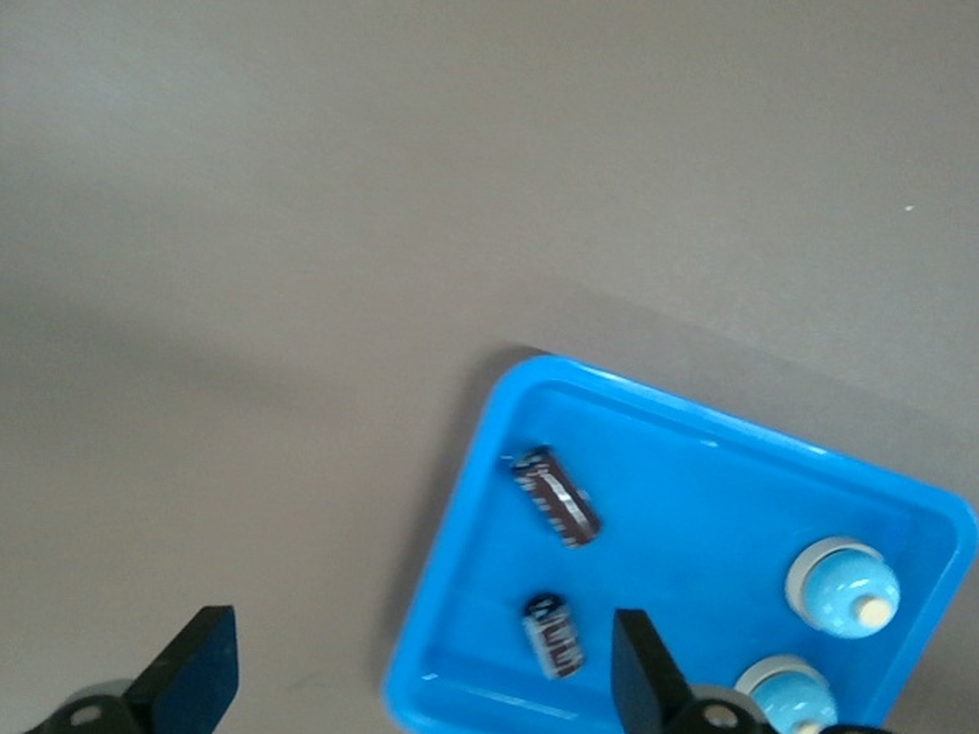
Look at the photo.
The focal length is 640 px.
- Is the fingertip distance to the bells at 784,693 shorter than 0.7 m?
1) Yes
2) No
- 1
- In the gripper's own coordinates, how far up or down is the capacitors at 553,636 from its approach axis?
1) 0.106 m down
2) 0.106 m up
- 1
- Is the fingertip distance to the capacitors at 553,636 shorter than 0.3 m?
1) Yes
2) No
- 1
